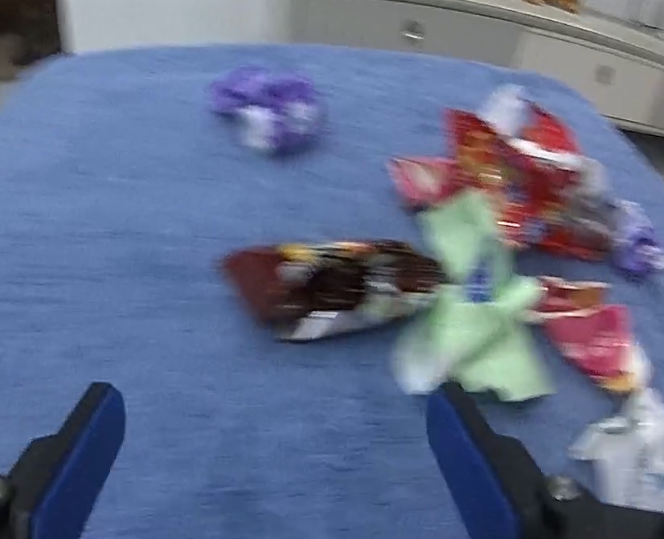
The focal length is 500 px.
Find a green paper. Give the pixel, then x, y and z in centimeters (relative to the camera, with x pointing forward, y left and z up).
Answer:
(469, 324), at (21.3, -6.1, -2.5)

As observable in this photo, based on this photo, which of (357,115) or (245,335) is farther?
(357,115)

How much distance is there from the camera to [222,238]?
262 millimetres

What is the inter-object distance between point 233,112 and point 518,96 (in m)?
0.226

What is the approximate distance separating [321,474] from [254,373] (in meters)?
0.054

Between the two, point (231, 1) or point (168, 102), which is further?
point (231, 1)

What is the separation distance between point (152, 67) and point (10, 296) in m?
0.271

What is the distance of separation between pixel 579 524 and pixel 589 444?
0.149 meters

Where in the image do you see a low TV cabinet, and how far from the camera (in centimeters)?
(525,35), 113.9 centimeters

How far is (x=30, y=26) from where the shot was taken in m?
1.403

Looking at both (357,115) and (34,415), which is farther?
(357,115)

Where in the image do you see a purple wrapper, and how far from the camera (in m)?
(264, 104), 0.313 m

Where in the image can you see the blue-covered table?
(123,276)

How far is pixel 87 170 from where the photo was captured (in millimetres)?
288

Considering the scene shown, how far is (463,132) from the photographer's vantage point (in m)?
0.268

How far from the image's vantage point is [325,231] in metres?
0.277

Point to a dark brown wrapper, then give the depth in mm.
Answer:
(332,284), 219 mm

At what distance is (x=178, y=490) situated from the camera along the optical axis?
0.167m

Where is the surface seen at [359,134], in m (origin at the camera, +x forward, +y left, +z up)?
(0.353, -0.021, 0.098)

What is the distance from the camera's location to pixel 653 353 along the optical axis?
24.6cm

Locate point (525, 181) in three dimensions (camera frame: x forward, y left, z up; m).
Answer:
(0.257, -0.108, 0.048)

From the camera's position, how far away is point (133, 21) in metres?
1.226
